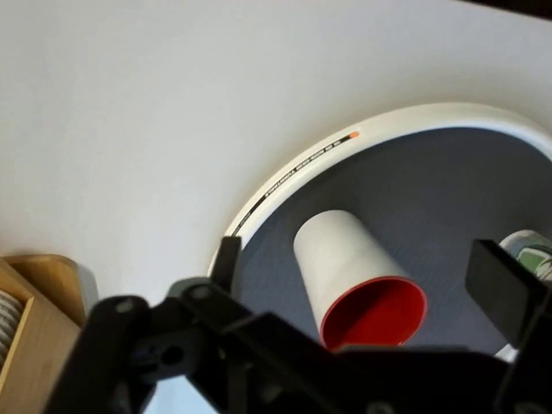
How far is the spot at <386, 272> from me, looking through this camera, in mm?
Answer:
That's 310 mm.
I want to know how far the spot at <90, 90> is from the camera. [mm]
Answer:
314 mm, roughly.
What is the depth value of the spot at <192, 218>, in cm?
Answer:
39.2 cm.
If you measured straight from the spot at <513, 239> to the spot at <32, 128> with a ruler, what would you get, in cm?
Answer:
About 48.1 cm, straight-line.
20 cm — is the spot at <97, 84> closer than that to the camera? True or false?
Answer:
False.
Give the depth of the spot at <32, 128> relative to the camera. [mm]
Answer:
Roughly 320 mm from the viewpoint.
